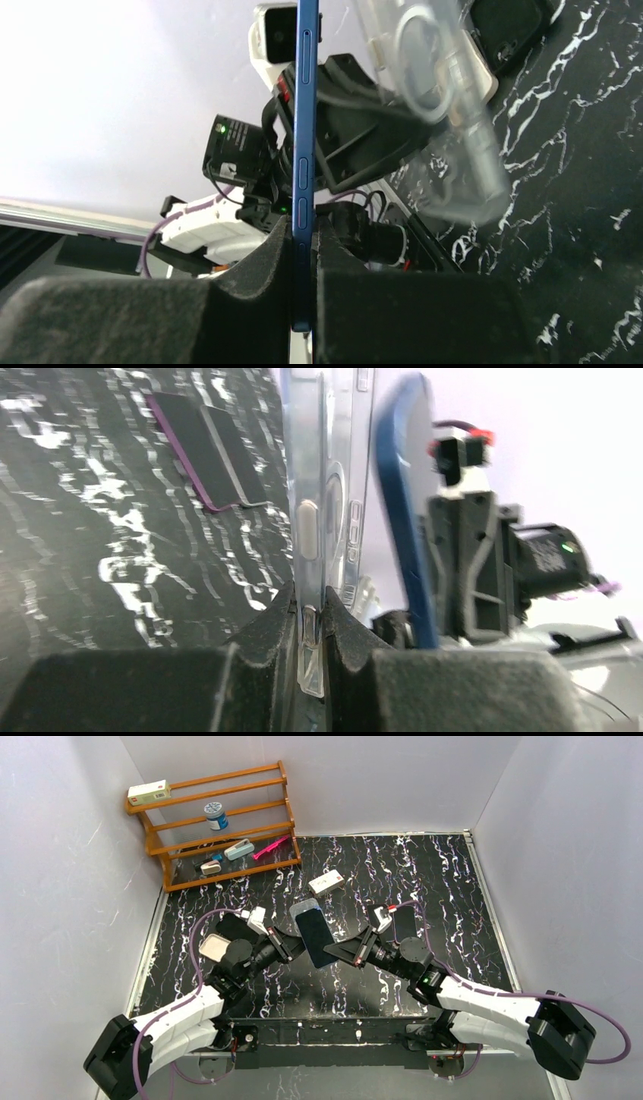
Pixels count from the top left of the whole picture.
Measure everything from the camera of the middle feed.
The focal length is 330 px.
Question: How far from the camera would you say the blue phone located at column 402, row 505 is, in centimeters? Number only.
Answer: 9

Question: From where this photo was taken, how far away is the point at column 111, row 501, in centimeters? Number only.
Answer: 28

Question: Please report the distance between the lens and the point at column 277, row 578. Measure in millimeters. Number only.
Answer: 465

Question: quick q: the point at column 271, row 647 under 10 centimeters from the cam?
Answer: Yep

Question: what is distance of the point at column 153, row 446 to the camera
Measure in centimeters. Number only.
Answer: 34

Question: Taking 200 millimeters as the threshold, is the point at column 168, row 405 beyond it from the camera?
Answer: Yep

